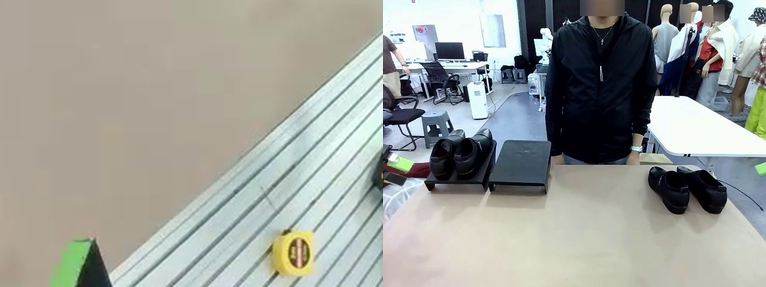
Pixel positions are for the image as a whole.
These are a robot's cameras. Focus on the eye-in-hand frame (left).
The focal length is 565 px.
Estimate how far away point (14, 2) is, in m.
0.419
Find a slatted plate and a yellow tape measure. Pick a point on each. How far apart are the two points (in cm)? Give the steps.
Slatted plate: pixel (264, 210), depth ≈ 71.2 cm
Yellow tape measure: pixel (293, 251), depth ≈ 70.3 cm
Gap across the image ≈ 6.6 cm
Depth gap = 71.2 - 70.3 = 0.9 cm
Total distance = sqrt(gap across the image^2 + depth gap^2) = sqrt(6.6^2 + 0.9^2) = 6.7 cm
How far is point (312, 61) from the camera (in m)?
0.634
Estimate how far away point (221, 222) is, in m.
0.663
